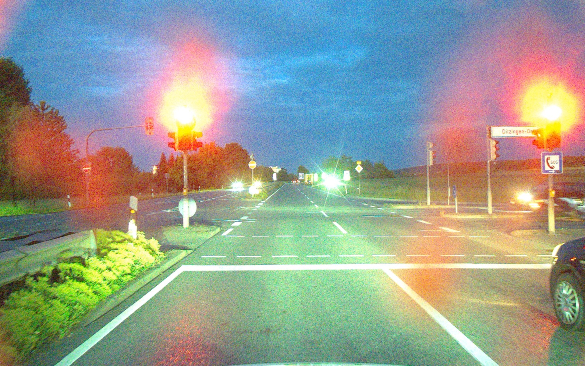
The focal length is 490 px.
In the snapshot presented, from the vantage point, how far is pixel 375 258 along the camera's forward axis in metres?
9.61

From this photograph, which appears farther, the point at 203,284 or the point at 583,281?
the point at 203,284

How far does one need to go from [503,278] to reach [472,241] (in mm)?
5173

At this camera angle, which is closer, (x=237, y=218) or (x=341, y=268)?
(x=341, y=268)

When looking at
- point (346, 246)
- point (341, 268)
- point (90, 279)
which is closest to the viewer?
point (90, 279)

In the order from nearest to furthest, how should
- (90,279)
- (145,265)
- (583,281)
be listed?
(583,281) → (90,279) → (145,265)

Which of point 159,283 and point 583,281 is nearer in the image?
point 583,281

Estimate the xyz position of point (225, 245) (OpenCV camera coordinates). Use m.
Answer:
(-1.70, 1.48, 11.63)

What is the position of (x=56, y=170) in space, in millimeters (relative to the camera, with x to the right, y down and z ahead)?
(-20287, -809, 41377)

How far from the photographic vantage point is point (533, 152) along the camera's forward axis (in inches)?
565

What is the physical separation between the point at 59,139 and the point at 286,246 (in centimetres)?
3581

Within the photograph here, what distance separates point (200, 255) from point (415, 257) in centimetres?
438

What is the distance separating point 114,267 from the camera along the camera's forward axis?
21.6 ft

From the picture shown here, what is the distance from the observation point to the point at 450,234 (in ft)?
47.7

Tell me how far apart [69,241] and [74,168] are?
39984mm

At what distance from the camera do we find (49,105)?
140 feet

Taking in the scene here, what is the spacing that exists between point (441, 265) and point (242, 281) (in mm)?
3710

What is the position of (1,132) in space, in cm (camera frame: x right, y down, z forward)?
(-2082, -320, 3466)

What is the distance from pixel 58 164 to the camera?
40.4 meters

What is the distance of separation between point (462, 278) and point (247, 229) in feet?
29.3

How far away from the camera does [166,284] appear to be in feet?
23.7

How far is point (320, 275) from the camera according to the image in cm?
796

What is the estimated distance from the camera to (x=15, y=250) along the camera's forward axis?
518 cm
